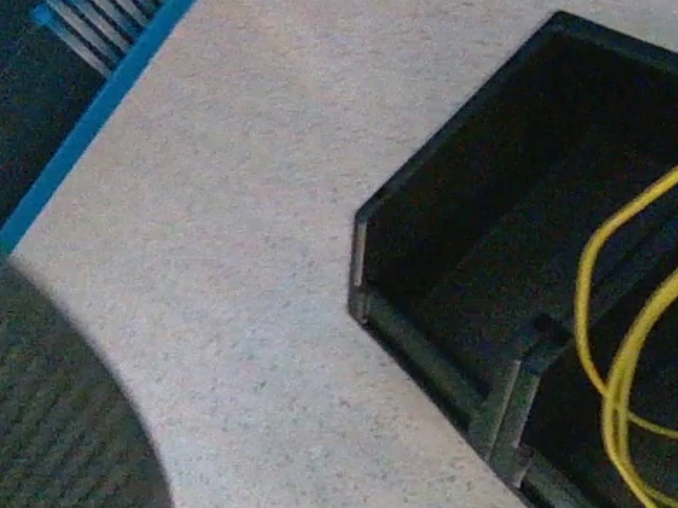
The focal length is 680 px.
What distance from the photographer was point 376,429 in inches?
14.26

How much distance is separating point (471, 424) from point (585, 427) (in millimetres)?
48

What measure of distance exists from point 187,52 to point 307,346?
0.40 m

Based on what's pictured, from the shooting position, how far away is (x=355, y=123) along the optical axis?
1.640 ft

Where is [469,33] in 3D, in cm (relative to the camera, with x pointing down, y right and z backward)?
(-15.2, 9.0, -48.4)

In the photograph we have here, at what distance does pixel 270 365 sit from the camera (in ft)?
1.39

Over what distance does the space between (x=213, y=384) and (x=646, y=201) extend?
0.30 meters

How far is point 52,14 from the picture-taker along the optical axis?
715 millimetres

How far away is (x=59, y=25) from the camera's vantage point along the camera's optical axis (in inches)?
28.44

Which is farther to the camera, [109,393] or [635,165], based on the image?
[635,165]

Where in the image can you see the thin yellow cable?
(583,304)

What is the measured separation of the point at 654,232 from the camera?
0.26 m

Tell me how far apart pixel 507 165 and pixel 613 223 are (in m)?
0.14

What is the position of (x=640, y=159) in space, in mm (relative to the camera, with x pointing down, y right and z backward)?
(-49, 157, -360)

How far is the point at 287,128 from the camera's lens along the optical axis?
1.764ft

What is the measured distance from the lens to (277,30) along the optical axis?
619 millimetres

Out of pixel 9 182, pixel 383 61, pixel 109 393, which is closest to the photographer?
pixel 109 393

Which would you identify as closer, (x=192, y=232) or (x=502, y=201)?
(x=502, y=201)
